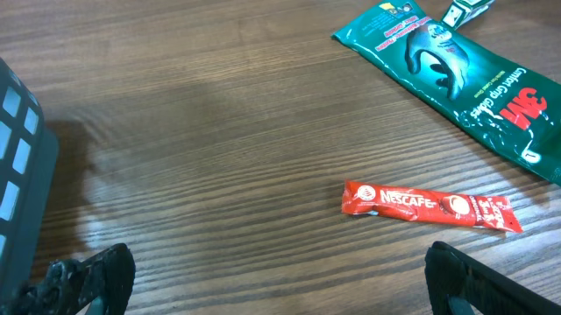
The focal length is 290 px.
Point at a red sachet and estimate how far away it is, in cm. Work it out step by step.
Position in the image: (406, 204)
Edges: (343, 196), (513, 215)
Size in the image = sqrt((513 - 343)^2 + (215 - 196)^2) = 171 px
Actual size ≈ 15.0 cm
Distance = focal length * actual size / size in the image = 290 * 15.0 / 171 = 25.4 cm
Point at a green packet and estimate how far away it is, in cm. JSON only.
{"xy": [495, 97], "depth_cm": 30.1}
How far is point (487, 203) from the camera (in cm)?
24.9
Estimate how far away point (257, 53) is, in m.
0.345
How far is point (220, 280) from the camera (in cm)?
22.1
